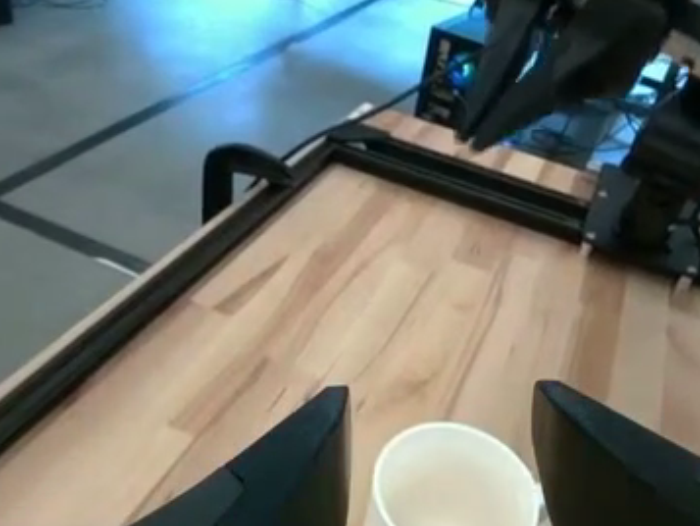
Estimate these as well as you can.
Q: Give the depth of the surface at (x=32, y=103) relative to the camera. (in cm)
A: That's 264.5 centimetres.
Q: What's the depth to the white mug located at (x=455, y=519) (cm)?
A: Roughly 38.0 centimetres from the viewpoint.
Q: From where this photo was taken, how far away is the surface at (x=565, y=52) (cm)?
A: It's roughly 24.5 centimetres from the lens.
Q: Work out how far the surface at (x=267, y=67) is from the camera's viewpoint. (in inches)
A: 128.7 inches.
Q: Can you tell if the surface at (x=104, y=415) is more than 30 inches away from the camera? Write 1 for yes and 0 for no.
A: 0
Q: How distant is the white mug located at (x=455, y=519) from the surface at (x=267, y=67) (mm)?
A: My estimate is 3139 millimetres.
